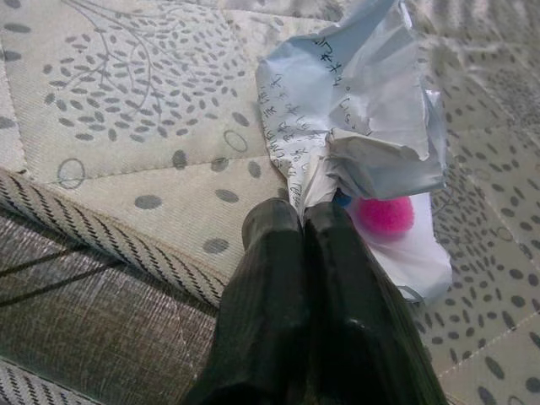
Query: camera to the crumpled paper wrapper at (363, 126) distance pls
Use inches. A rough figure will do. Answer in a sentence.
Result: The crumpled paper wrapper at (363, 126) is at a depth of 5 in.
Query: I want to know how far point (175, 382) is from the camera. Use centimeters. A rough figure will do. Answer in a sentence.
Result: The z-distance from the camera to point (175, 382) is 10 cm.
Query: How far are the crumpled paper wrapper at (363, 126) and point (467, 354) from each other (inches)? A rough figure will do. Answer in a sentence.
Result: The crumpled paper wrapper at (363, 126) and point (467, 354) are 4 in apart.
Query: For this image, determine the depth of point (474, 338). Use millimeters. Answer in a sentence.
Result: Point (474, 338) lies at roughly 129 mm from the camera.
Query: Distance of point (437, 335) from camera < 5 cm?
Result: No.
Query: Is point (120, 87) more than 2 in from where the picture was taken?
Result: Yes.
